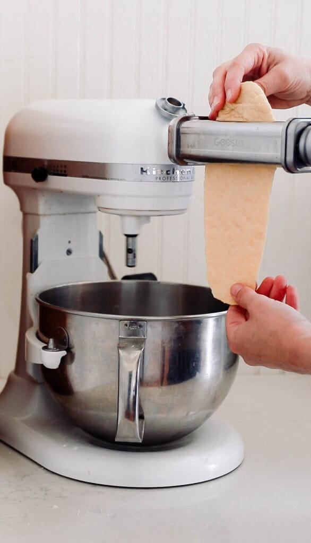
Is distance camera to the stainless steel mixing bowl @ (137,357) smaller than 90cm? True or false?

False.

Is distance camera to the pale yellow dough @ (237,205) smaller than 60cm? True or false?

False.

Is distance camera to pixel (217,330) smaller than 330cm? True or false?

True.

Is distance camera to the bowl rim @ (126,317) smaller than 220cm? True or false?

True.

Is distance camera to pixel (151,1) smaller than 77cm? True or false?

False.

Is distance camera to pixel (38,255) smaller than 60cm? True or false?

False.

